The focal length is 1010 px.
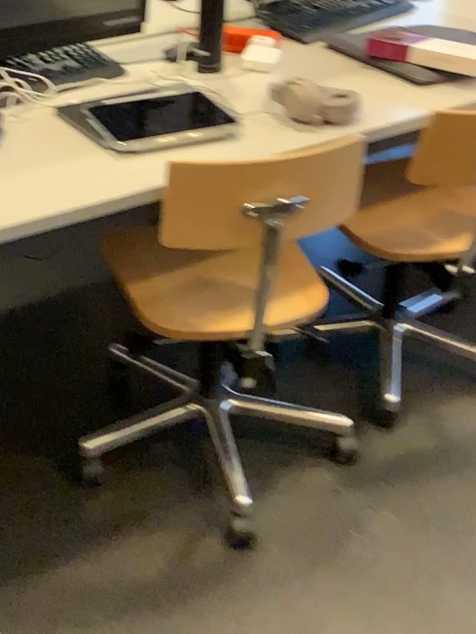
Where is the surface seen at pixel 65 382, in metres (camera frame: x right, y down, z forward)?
(-0.40, 0.15, 2.36)

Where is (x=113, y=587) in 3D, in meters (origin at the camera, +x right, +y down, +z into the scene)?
(-0.23, 0.48, 1.89)

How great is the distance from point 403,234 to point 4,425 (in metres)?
0.97

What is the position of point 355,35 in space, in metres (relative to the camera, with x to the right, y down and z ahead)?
(0.29, -0.69, 2.44)

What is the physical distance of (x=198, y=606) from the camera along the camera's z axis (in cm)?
187

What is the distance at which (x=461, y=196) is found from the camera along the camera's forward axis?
7.64 feet

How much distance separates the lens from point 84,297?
2.64m

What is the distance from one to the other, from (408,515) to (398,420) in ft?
0.96

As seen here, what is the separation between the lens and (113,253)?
206cm

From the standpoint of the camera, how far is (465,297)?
284 cm

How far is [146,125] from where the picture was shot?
5.97ft

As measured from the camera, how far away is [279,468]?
2204mm

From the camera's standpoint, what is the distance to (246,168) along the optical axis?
5.43 ft

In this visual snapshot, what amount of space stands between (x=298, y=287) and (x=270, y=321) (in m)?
0.11

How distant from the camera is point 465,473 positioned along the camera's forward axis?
7.31 ft
